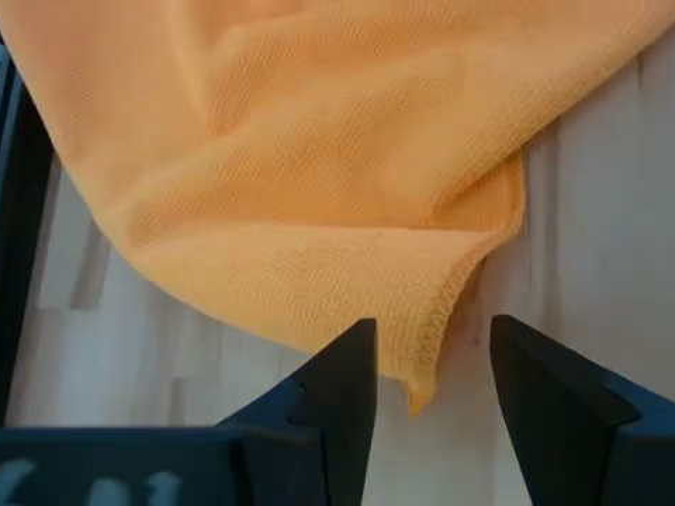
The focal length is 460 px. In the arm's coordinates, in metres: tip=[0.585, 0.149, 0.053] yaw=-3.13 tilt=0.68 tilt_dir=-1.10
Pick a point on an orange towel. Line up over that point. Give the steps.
Orange towel: pixel (290, 134)
Spot straight below the gripper: (446, 341)
Error right in the picture ≈ -0.058 m
Error up in the picture ≈ 0.079 m
Picture right, in the arm's axes = (cos(yaw), sin(yaw)) = (cos(-3.13), sin(-3.13)) = (-1.000, -0.012)
Picture up, in the arm's axes = (-sin(yaw), cos(yaw)) = (0.012, -1.000)
Move = error right × picture right + error up × picture up = -0.058 × (-1.000, -0.012) + 0.079 × (0.012, -1.000) = (0.059, -0.078) m
Goal = tip + move = (0.585, 0.149) + (0.059, -0.078) = (0.644, 0.071) m
Length of the move = √(0.059² + (-0.078)²) = 0.098 m
Lined up before moving (within 0.02 m)? 0.098 ≥ 0.02, so no
